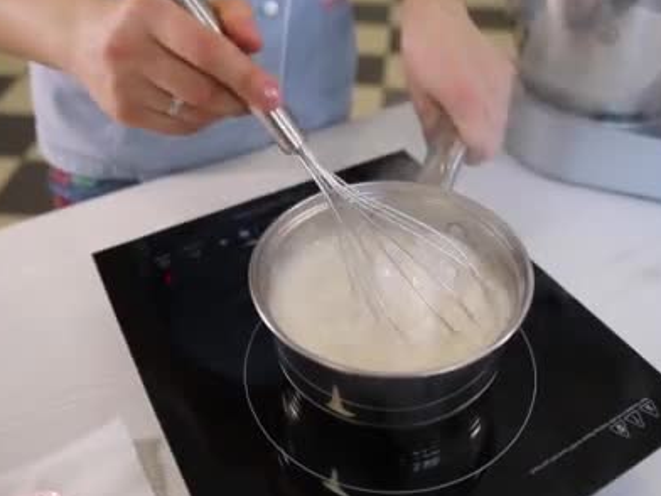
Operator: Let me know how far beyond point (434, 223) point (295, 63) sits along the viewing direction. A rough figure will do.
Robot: Roughly 214 mm.
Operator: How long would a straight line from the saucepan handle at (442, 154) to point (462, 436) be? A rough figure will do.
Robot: Straight line: 189 mm.
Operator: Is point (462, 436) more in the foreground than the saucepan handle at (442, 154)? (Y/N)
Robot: Y
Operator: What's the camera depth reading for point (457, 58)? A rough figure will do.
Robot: Roughly 615 mm.
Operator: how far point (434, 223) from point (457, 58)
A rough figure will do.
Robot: Somewhere around 120 mm.
